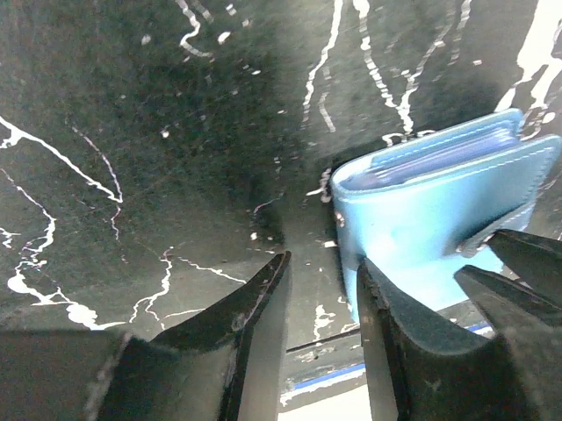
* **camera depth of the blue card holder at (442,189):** 12.7 cm
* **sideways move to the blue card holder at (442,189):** right 4.1 cm
